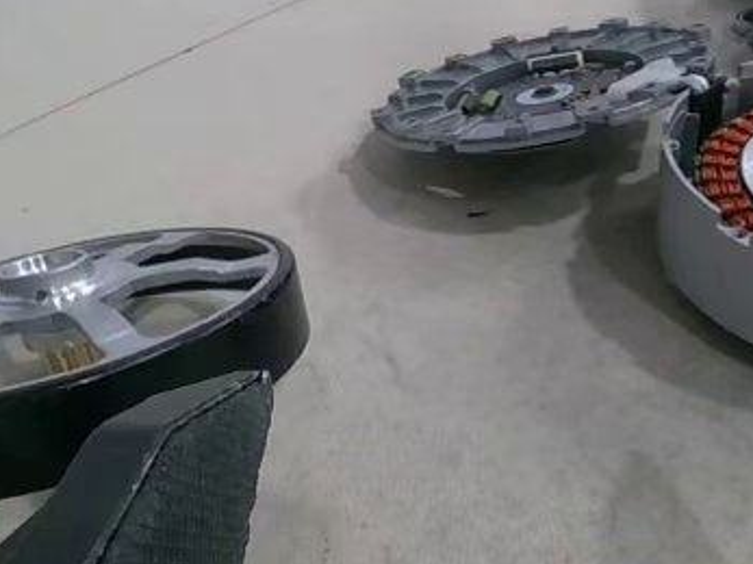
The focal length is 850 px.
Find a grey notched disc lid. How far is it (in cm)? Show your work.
Position in the image: (530, 94)
Edges: (374, 117), (710, 61)
Size in the image = sqrt((710 - 374)^2 + (117 - 61)^2) = 341 px
Actual size: about 8.6 cm
Depth = focal length * actual size / size in the image = 850 * 8.6 / 341 = 21.4 cm
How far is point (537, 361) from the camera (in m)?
0.165
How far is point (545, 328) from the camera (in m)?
0.172
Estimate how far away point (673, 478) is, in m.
0.141
